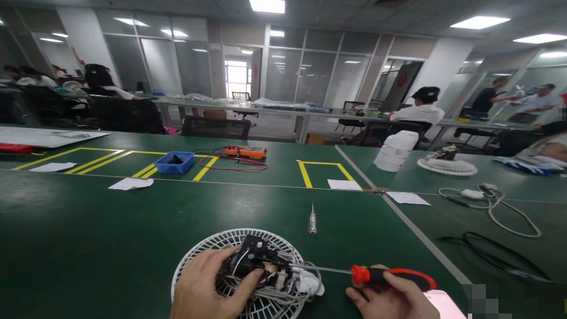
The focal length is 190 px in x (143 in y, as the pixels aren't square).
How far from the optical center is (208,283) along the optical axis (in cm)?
20.3

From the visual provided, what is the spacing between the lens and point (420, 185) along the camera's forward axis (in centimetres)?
77.5

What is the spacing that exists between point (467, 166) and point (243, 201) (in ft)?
3.309

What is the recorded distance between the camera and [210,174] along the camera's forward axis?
0.686 meters

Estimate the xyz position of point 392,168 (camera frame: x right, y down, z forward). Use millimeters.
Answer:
(465, 55, 855)

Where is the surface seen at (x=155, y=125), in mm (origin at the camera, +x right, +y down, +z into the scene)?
(-1204, -421, 1796)

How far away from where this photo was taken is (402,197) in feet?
2.118

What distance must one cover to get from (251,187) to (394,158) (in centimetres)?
62.6

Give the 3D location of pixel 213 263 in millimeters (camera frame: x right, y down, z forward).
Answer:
(-89, 174, 222)

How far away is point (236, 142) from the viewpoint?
124.0cm

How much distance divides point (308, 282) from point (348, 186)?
48.3 cm

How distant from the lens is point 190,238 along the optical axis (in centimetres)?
38.2

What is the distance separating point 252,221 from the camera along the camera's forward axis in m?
0.445

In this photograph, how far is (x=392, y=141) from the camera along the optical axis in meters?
0.853

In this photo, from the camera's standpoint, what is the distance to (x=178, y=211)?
46.1cm

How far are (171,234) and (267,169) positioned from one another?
0.453 m
